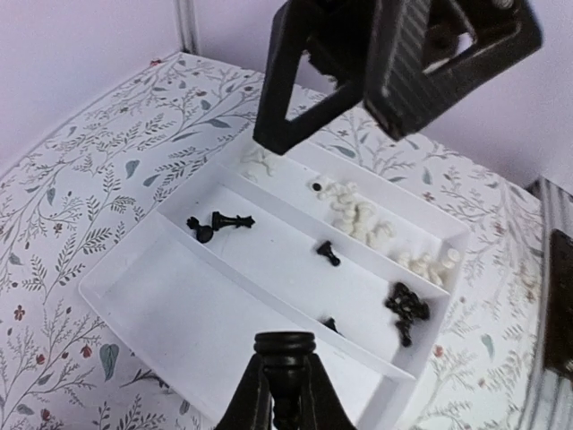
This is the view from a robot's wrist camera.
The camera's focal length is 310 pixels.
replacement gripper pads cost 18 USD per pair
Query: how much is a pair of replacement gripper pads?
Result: A pair of replacement gripper pads costs 18 USD.
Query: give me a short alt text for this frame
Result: Gripper over a divided white container
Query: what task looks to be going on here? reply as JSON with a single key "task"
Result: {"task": "sorting small game pieces by colour into compartments"}
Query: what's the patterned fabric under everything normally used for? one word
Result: Covering
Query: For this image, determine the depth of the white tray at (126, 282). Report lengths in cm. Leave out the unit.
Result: 25.2
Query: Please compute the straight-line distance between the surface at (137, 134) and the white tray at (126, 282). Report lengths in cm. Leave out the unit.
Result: 22.0
